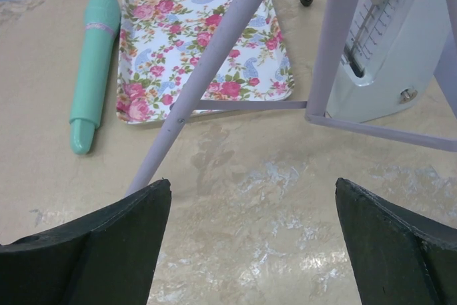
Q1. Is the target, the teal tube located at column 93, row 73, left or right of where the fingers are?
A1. left

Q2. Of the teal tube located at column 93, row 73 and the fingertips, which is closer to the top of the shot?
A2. the teal tube located at column 93, row 73

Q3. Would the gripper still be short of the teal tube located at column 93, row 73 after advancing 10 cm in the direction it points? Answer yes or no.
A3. yes

